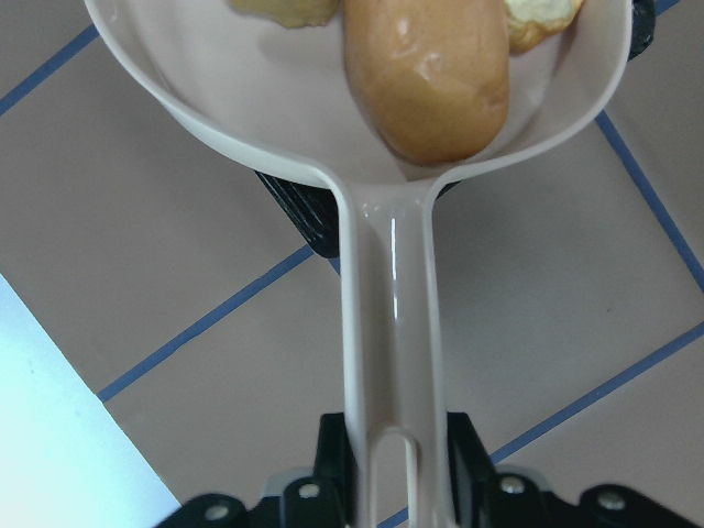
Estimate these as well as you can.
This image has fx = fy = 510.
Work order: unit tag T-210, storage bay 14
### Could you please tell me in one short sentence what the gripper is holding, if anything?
The gripper is holding a glossy whitish handle with a hole in it.

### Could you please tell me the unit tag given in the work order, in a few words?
T-210

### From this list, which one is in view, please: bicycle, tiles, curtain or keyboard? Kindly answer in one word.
Tiles

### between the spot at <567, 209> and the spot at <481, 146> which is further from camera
spot at <567, 209>

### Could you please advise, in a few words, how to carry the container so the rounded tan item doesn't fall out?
Keep it level and move slowly

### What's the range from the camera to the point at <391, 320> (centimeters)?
15.2

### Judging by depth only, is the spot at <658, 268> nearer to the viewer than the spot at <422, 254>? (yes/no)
No

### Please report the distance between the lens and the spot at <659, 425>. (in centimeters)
42.8

